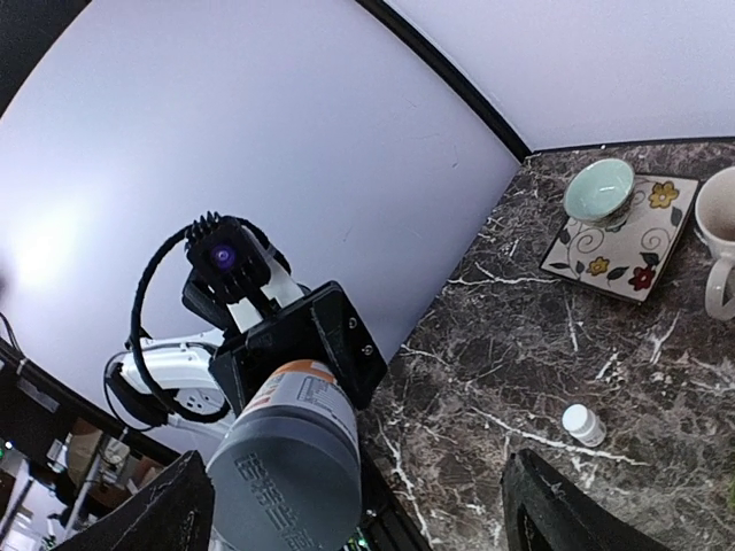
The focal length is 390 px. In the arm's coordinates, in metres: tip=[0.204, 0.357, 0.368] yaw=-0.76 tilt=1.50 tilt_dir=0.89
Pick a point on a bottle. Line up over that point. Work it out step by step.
Bottle: at (580, 421)
Going straight down, the gripper lands: below the image
Error right in the image: about -0.004 m
Error up in the image: about 0.154 m
Image right, in the arm's axes = (cos(yaw), sin(yaw)) = (cos(-0.76), sin(-0.76)) = (0.725, -0.689)
Image up, in the arm's axes = (-sin(yaw), cos(yaw)) = (0.689, 0.725)
Move = error right * image right + error up * image up = -0.004 * (0.725, -0.689) + 0.154 * (0.689, 0.725) = (0.103, 0.114) m
Target = tip + move = (0.204, 0.357) + (0.103, 0.114) = (0.307, 0.471) m
Length of the move = sqrt(0.103^2 + 0.114^2) = 0.154 m
Already lined up (within 0.02 m)? 0.154 >= 0.02, so no
